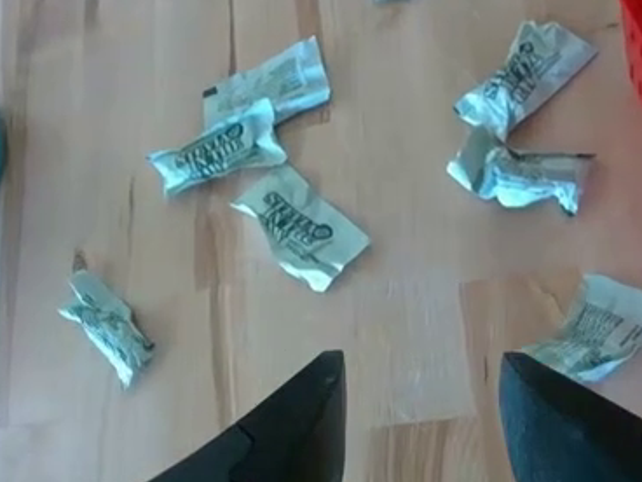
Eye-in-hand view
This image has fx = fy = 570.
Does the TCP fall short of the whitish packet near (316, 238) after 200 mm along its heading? no
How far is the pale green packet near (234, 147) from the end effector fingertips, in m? About 0.168 m.
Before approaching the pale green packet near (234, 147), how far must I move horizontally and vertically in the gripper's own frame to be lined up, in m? To line the gripper up with the pale green packet near (234, 147) in its own frame, it should move 0.070 m to the left and 0.025 m up.
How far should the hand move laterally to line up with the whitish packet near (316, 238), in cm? Roughly 3.3 cm to the left for the whitish packet near (316, 238).
